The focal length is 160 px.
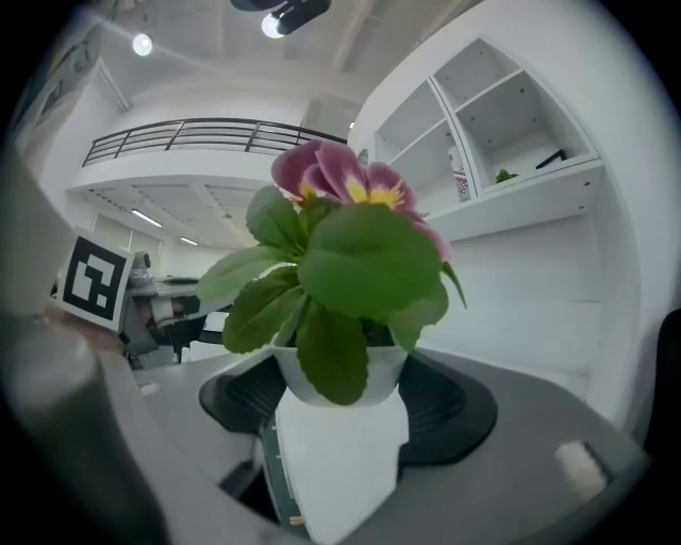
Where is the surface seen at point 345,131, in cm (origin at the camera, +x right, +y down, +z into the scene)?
(8.0, -322.6, 304.7)

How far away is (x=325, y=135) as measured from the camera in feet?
7.69

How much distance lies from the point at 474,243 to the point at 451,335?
0.38 m

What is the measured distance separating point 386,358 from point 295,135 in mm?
3270

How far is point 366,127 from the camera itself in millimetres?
1555

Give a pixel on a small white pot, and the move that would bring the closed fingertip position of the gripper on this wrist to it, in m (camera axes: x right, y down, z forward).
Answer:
(383, 377), offset (0.027, -0.002, -0.040)

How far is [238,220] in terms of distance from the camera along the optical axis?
310.8 centimetres

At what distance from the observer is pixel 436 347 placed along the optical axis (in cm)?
61.4

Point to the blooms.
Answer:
[342, 182]

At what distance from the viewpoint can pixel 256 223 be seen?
70 millimetres

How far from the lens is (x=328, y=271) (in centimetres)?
5.4

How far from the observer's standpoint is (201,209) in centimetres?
267.0

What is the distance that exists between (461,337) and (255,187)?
282.0 centimetres

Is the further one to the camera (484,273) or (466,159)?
(484,273)

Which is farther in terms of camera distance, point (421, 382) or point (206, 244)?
point (206, 244)

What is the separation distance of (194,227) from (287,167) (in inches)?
200.87

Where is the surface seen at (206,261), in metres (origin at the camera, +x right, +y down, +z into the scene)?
(-3.779, -0.259, 3.736)

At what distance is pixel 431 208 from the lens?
2.175ft

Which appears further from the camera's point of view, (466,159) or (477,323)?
(477,323)
